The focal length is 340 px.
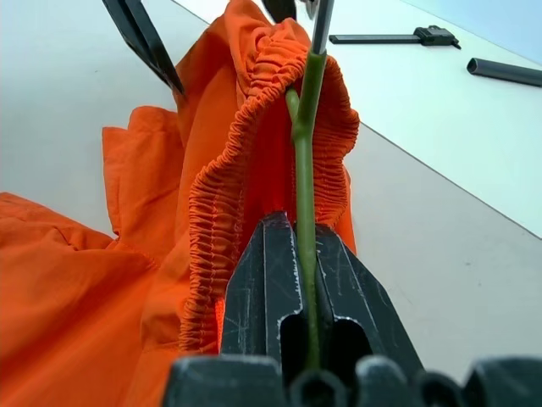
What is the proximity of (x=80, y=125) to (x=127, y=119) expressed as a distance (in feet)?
0.12

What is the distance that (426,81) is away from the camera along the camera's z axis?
45.2 cm

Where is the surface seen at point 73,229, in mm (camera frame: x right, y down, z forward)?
(-118, 19, 204)

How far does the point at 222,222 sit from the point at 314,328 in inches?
1.97

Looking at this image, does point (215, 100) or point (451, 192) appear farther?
point (451, 192)

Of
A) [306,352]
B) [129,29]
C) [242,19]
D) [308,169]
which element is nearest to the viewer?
[306,352]

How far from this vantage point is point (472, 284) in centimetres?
24.4

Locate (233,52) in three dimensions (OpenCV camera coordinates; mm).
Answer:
(-12, -51, 117)

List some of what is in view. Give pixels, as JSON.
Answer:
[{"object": "wire hanger", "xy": [304, 135]}]

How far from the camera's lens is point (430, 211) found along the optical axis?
0.943ft

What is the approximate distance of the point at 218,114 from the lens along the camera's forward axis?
15.2 centimetres

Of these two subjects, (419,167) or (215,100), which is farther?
(419,167)

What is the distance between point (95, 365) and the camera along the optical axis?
0.16 metres

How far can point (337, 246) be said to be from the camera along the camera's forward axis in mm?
75

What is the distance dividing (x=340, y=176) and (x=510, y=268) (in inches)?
8.78

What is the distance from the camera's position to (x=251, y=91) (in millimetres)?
104

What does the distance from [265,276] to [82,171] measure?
226 mm

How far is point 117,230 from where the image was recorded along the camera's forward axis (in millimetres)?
205
